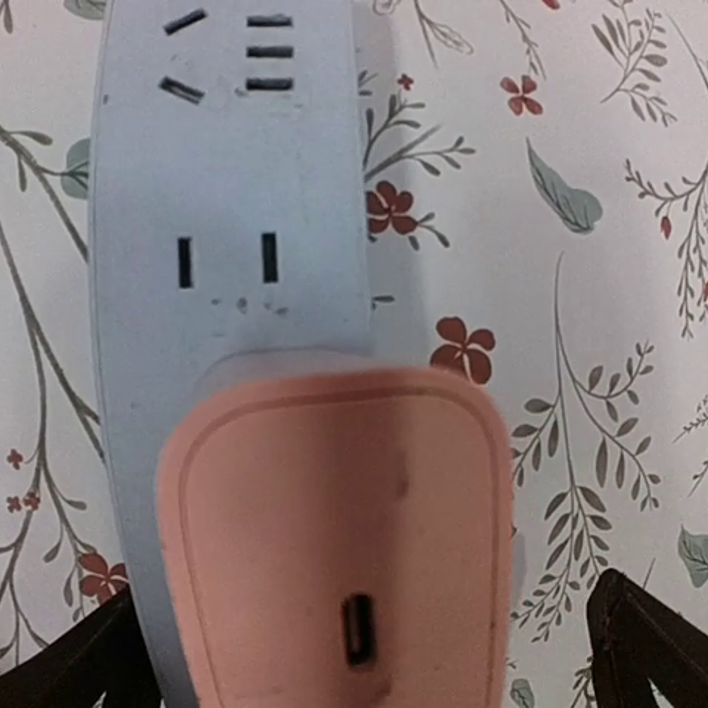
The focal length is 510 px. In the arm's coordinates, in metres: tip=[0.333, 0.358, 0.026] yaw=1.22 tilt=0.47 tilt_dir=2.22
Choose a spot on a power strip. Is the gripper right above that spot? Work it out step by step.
Power strip: pixel (227, 220)
Where the gripper would land: (356, 577)
Error right in the picture ≈ -0.025 m
Error up in the picture ≈ 0.074 m
Picture right, in the arm's axes = (cos(yaw), sin(yaw)) = (cos(1.22), sin(1.22)) = (0.344, 0.939)
Picture up, in the arm's axes = (-sin(yaw), cos(yaw)) = (-0.939, 0.344)
Move = error right · picture right + error up · picture up = -0.025 · (0.344, 0.939) + 0.074 · (-0.939, 0.344) = (-0.078, 0.002) m
Goal = tip + move = (0.333, 0.358) + (-0.078, 0.002) = (0.255, 0.360) m
Length of the move = √((-0.078)² + 0.002²) = 0.078 m
Lined up (within 0.02 m)? 0.078 ≥ 0.02, so no
